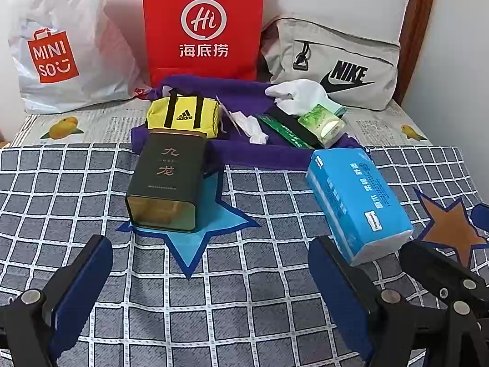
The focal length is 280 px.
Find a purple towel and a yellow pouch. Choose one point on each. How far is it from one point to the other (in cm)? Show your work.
Purple towel: pixel (231, 148), depth ≈ 39.8 cm
Yellow pouch: pixel (181, 113), depth ≈ 43.1 cm
Difference across the image ≈ 9.5 cm
Depth difference = 43.1 - 39.8 = 3.3 cm
Total distance = sqrt(difference across the image^2 + depth difference^2) = sqrt(9.5^2 + 3.3^2) = 10.1 cm
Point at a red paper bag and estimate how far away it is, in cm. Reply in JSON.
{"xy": [204, 8], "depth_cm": 46.4}
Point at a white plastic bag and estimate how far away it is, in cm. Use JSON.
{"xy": [72, 55], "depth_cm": 41.0}
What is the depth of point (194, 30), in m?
0.495
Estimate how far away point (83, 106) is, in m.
0.502
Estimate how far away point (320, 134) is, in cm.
43.2
